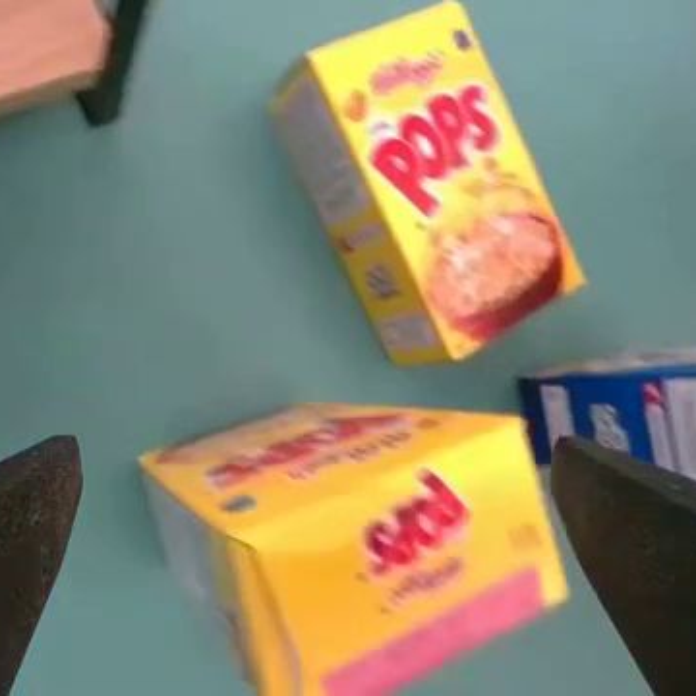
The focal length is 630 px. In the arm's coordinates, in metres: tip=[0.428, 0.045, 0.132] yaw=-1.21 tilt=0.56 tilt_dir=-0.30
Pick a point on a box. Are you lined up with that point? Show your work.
Box: pixel (345, 540)
Going straight down, the gripper lands at: (163, 435)
Error right in the image ≈ 0.009 m
Error up in the image ≈ -0.015 m
Image right, in the arm's axes = (cos(yaw), sin(yaw)) = (cos(-1.21), sin(-1.21)) = (0.353, -0.936)
Image up, in the arm's axes = (-sin(yaw), cos(yaw)) = (0.936, 0.353)
Move = error right · image right + error up · image up = 0.009 · (0.353, -0.936) + (-0.015) · (0.936, 0.353) = (-0.011, -0.014) m
Goal = tip + move = (0.428, 0.045) + (-0.011, -0.014) = (0.417, 0.031) m
Length of the move = √((-0.011)² + (-0.014)²) = 0.018 m
Lined up (within 0.02 m)? 0.018 < 0.02, so yes
